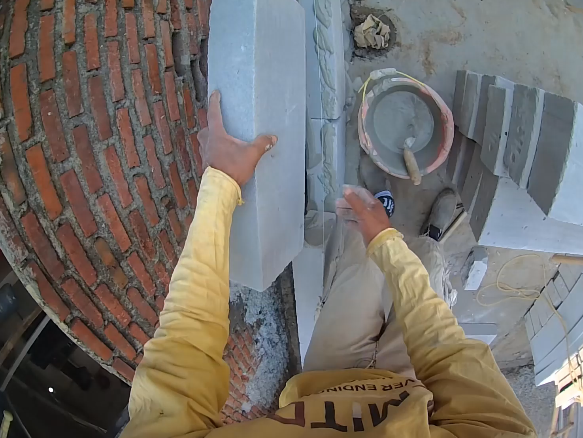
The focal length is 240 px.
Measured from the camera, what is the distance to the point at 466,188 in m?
0.586

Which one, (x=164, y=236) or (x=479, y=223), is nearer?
(x=479, y=223)

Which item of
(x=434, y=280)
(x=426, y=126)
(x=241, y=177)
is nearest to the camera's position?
(x=241, y=177)

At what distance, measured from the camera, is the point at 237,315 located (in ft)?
3.881

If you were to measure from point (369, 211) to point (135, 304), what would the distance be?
67.5cm

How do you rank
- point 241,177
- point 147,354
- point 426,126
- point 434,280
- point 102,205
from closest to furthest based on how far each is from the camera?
point 147,354
point 241,177
point 102,205
point 434,280
point 426,126

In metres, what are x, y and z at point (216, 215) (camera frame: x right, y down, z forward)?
(-0.098, -0.005, 0.309)

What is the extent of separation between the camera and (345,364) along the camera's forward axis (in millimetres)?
425

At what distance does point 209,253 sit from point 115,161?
1.382ft

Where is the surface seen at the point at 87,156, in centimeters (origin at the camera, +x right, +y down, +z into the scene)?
(-47.5, -14.2, 40.2)

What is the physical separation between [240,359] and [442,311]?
131.8 centimetres

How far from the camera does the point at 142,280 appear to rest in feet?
1.984

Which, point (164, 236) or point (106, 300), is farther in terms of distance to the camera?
point (164, 236)

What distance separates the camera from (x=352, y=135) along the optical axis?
2.750 ft

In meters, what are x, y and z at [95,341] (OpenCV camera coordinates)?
(-0.517, 0.328, 0.421)

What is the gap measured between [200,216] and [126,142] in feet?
1.357

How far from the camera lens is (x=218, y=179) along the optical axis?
0.318m

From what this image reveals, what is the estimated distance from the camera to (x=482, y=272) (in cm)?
84.5

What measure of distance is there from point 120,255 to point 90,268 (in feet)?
0.352

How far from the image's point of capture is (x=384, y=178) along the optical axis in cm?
83.7

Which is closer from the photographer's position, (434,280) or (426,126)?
(434,280)

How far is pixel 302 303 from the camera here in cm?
82.2

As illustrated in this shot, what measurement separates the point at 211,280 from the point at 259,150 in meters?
0.194
